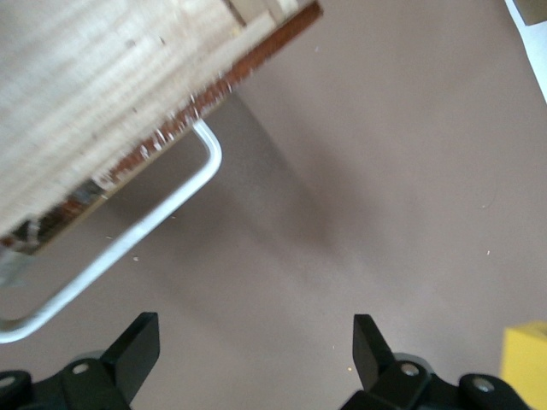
The handle, the yellow block: which is nearer to the fingertips? the handle
